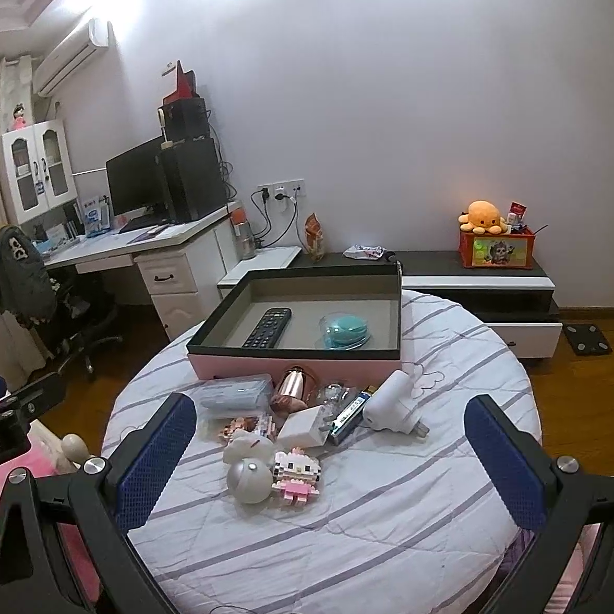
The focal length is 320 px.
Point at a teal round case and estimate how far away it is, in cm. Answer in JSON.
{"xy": [347, 331], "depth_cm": 43.7}
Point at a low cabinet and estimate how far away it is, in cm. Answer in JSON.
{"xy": [480, 273], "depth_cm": 124.6}
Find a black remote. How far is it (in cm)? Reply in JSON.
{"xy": [267, 327], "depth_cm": 49.4}
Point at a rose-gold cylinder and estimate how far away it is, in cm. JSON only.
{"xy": [293, 386], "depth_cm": 35.0}
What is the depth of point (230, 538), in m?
0.224
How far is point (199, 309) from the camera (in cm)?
134.2
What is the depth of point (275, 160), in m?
1.466
